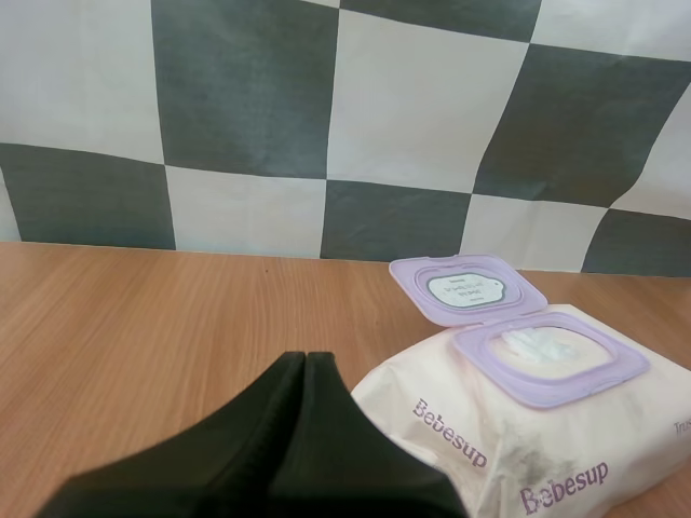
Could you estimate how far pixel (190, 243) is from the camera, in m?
0.446 m or so.
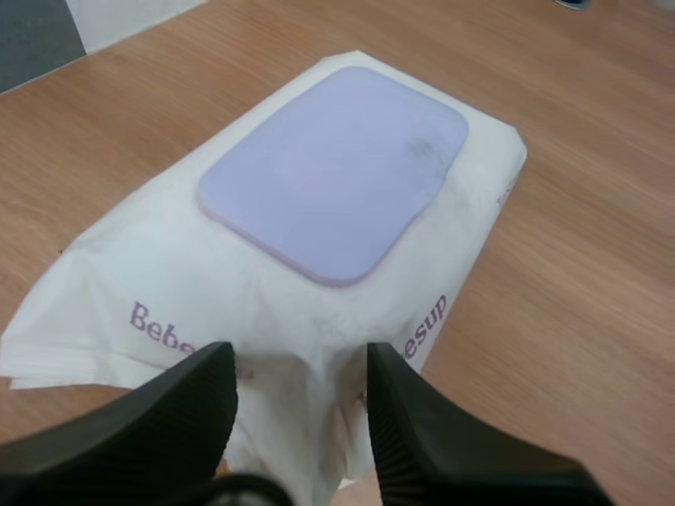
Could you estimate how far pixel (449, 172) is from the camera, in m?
0.159 m or so.
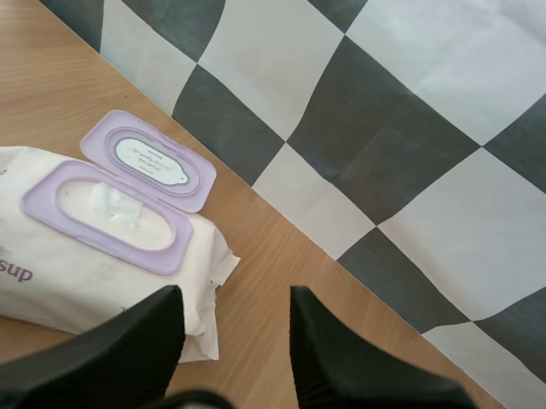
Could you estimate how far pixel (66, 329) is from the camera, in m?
0.239 m or so.
